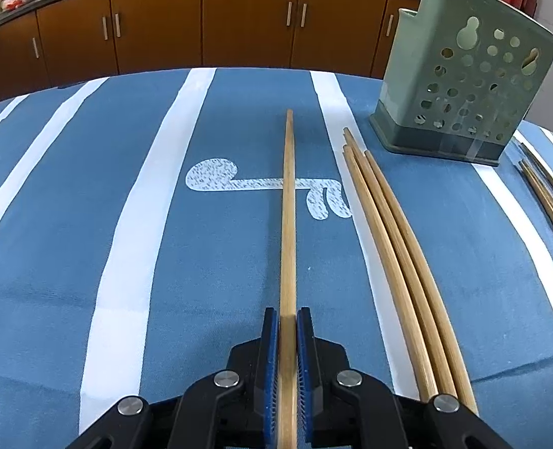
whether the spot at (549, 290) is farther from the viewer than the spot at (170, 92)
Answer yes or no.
No
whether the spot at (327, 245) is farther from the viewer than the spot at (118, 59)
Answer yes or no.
No
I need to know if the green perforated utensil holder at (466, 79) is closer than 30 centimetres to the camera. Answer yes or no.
Yes
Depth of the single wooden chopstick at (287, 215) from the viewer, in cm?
16.5 centimetres
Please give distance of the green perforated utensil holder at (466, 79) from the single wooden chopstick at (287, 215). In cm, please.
16.6 centimetres
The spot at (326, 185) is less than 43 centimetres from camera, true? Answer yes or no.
Yes
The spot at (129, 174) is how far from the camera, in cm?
19.0 centimetres
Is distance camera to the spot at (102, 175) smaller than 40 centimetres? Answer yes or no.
Yes
